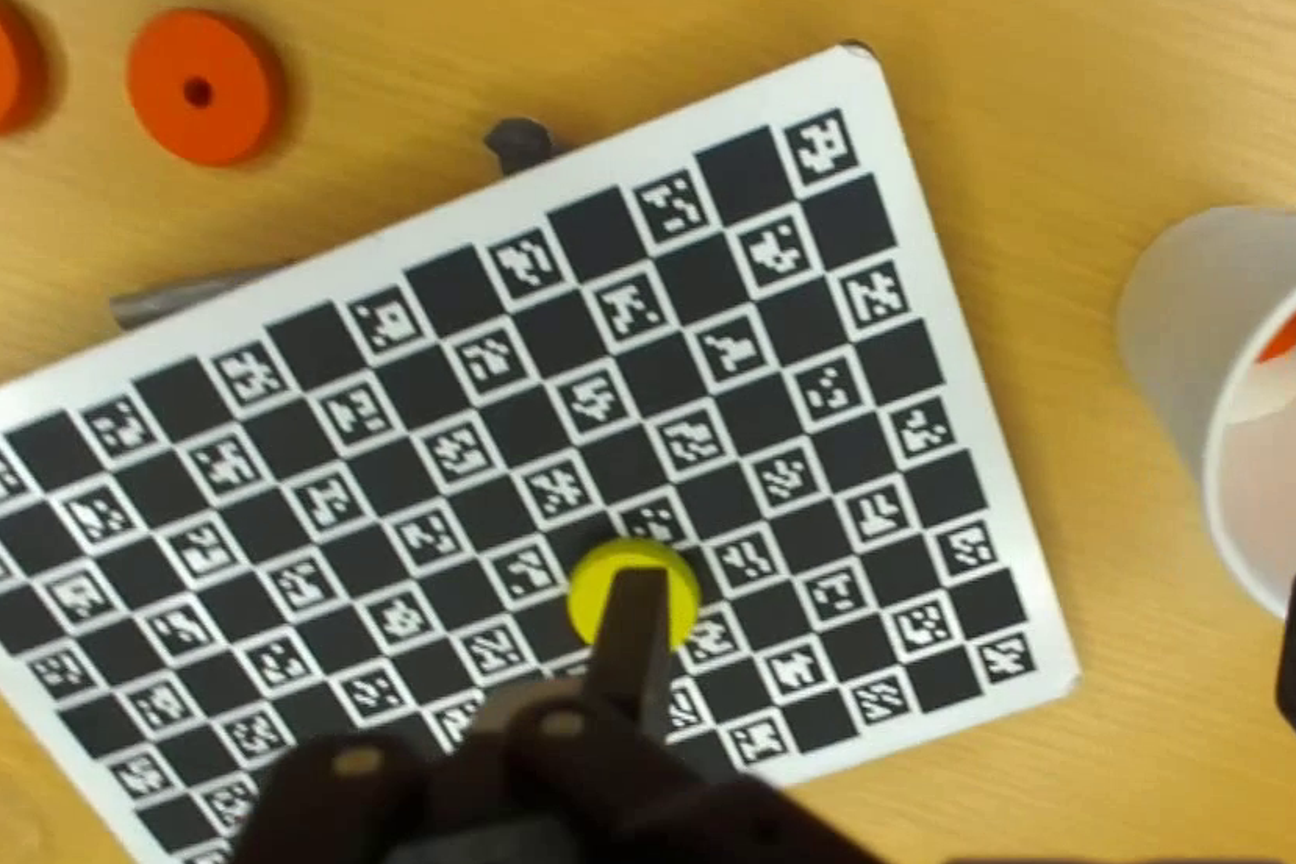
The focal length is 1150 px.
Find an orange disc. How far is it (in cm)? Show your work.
Location: (200, 60)
Edges: (129, 69), (280, 107)
Apparent span = sqrt((280 - 129)^2 + (107 - 69)^2) = 156 px
Actual span ≈ 3.7 cm
Distance = focal length * actual span / apparent span = 1150 * 3.7 / 156 = 27.3 cm
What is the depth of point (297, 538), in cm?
32.0
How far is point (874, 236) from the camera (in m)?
0.290
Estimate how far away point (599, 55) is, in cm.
29.2
